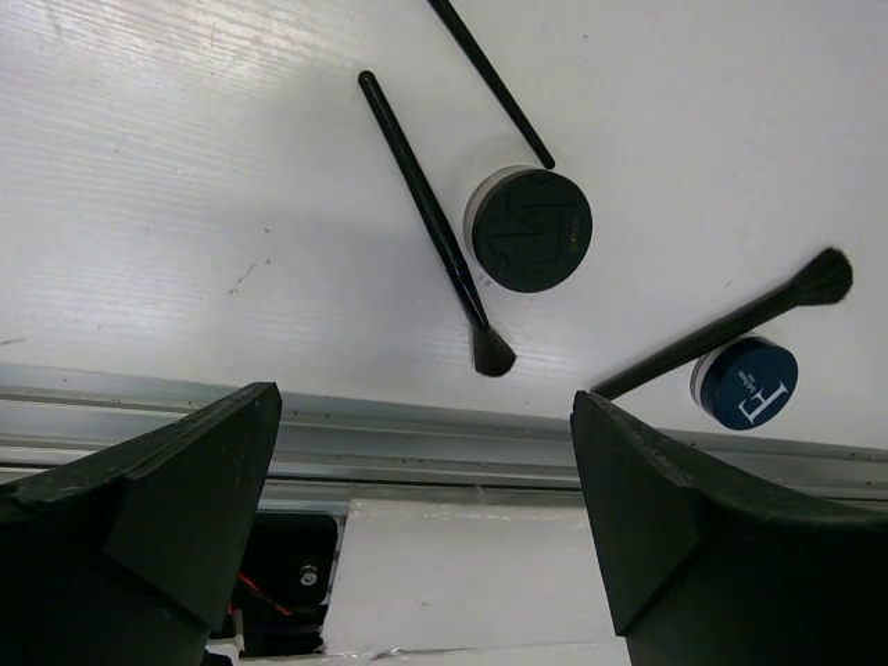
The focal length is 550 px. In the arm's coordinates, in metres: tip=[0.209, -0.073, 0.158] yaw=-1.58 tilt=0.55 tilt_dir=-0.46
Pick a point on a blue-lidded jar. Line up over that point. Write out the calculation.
Blue-lidded jar: at (744, 382)
Spot straight below the gripper: (360, 263)
Gap right in the picture ~ 0.239 m
Gap up in the picture ~ -0.086 m
Picture right, in the arm's axes = (cos(yaw), sin(yaw)) = (cos(-1.58), sin(-1.58)) = (-0.009, -1.000)
Picture up, in the arm's axes = (-sin(yaw), cos(yaw)) = (1.000, -0.009)
Move = gap right * picture right + gap up * picture up = 0.239 * (-0.009, -1.000) + (-0.086) * (1.000, -0.009) = (-0.088, -0.238) m
Goal = tip + move = (0.209, -0.073) + (-0.088, -0.238) = (0.121, -0.311) m
Distance to move = sqrt((-0.088)**2 + (-0.238)**2) = 0.254 m
Lined up before the move (within 0.02 m)? 0.254 >= 0.02, so no
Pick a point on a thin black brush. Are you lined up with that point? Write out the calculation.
Thin black brush: at (494, 357)
Spot straight below the gripper: (360, 263)
Gap right in the picture ~ 0.074 m
Gap up in the picture ~ -0.059 m
Picture right, in the arm's axes = (cos(yaw), sin(yaw)) = (cos(-1.58), sin(-1.58)) = (-0.009, -1.000)
Picture up, in the arm's axes = (-sin(yaw), cos(yaw)) = (1.000, -0.009)
Move = gap right * picture right + gap up * picture up = 0.074 * (-0.009, -1.000) + (-0.059) * (1.000, -0.009) = (-0.060, -0.073) m
Goal = tip + move = (0.209, -0.073) + (-0.060, -0.073) = (0.149, -0.146) m
Distance to move = sqrt((-0.060)**2 + (-0.073)**2) = 0.094 m
Lined up (within 0.02 m)? 0.094 >= 0.02, so no
